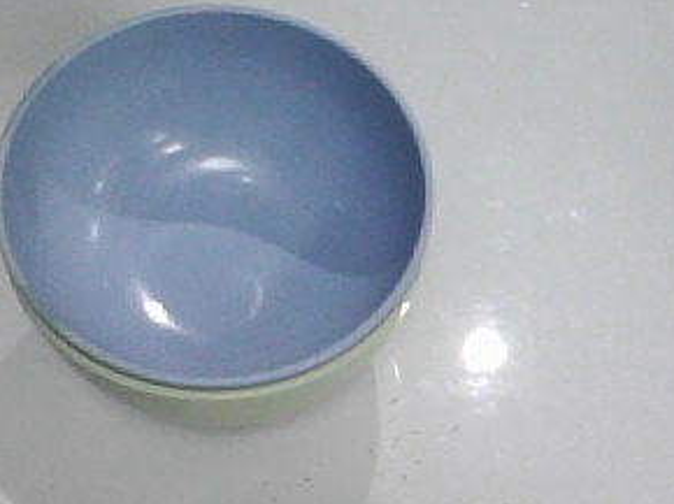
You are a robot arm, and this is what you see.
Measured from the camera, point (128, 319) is 39.3 centimeters away.
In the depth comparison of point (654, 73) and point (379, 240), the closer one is point (379, 240).
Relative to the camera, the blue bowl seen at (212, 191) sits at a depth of 41.3 centimeters.
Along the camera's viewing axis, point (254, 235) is 41.3 centimeters out.
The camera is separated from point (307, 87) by 39.0 centimeters.
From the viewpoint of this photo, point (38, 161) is 37.3 centimeters away.
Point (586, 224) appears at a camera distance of 44.5 centimeters.
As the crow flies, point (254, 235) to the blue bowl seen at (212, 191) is 2.2 centimeters.
